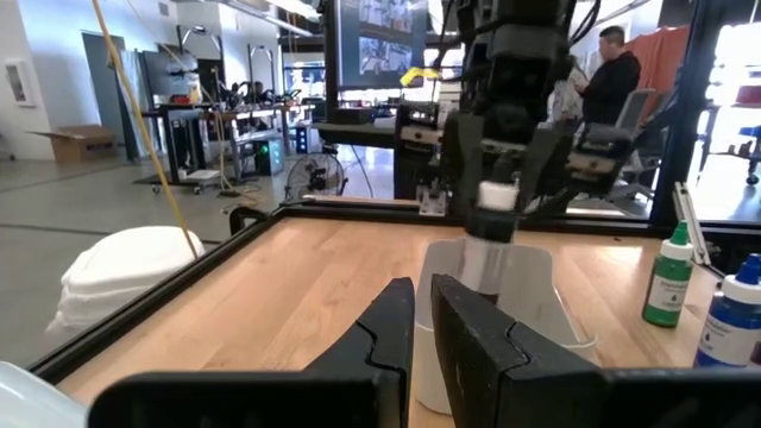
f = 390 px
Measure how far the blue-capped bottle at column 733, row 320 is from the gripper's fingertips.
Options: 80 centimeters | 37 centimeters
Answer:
37 centimeters
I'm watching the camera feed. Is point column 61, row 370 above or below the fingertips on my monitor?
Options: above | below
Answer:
below
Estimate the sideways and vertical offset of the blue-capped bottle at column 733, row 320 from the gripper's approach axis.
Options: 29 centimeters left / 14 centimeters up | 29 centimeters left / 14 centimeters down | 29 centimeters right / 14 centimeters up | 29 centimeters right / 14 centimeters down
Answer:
29 centimeters right / 14 centimeters down
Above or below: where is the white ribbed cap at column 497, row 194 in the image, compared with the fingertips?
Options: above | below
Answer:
above
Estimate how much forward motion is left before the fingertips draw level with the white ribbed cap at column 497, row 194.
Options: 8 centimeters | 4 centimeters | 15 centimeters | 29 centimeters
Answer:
15 centimeters
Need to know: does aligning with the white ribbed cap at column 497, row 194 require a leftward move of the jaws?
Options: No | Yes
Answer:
No
